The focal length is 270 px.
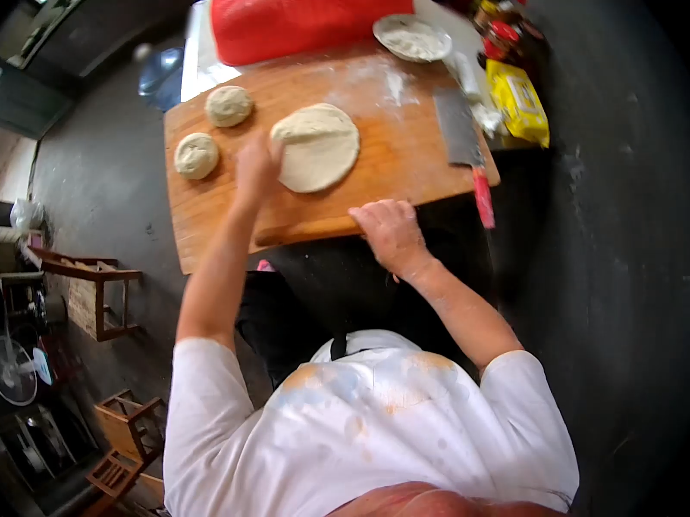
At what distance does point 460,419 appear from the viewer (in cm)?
20.3

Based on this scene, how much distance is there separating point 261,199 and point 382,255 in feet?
0.629

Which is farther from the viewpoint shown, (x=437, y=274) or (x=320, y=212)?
(x=320, y=212)

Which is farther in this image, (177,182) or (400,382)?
(177,182)

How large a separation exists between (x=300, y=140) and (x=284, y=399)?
412mm

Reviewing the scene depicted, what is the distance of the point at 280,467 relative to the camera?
0.168m

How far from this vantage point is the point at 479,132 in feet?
1.474

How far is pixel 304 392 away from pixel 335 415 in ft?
0.172

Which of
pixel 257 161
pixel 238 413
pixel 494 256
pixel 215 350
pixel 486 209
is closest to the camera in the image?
pixel 238 413

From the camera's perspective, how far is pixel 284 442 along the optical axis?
0.649ft

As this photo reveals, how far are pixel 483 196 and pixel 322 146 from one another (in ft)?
1.010

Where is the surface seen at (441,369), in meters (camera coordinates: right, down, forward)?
(0.118, 0.134, 0.285)

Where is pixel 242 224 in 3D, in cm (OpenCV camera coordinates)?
(-14.0, -4.7, 34.2)

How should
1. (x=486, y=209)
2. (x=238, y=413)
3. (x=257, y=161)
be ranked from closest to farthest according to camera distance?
(x=238, y=413) → (x=257, y=161) → (x=486, y=209)

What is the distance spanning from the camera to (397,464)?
0.559ft

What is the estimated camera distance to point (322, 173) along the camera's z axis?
448 millimetres

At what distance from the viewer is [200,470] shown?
0.466ft

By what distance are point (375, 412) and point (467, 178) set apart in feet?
1.398

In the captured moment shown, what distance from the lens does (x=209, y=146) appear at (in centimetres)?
43.6

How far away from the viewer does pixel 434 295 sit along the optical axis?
0.357 m

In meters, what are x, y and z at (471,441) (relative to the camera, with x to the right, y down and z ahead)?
(0.118, 0.164, 0.176)

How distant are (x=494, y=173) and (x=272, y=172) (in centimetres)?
41.3

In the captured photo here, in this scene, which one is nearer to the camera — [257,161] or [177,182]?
[257,161]
